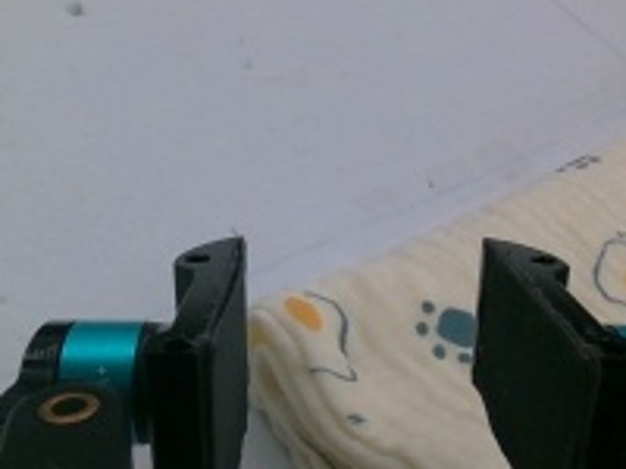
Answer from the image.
Seen from the camera, of the spot at (280, 323) and the spot at (364, 226) the further one is the spot at (364, 226).
The distance between the camera and the spot at (61, 54) comes out to 21 cm.
The spot at (298, 76) lies at roughly 23 cm from the camera.
Looking through the camera, the spot at (273, 95) is about 22 cm away.
